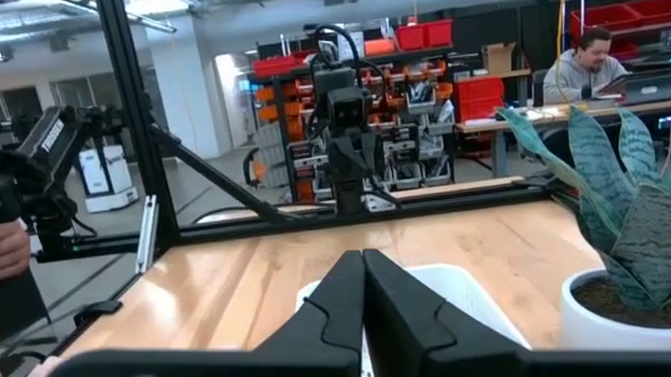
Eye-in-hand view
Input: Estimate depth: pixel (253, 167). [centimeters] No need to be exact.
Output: About 375 centimeters from the camera.
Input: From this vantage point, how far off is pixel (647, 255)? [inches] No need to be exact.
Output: Looks like 10 inches.
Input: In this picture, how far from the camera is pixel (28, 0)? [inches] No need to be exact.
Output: I'd say 162 inches.
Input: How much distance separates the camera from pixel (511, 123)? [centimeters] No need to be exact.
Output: Around 29 centimeters.
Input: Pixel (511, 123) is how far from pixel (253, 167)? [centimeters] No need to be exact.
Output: Just about 358 centimeters.
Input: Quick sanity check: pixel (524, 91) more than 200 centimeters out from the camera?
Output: yes
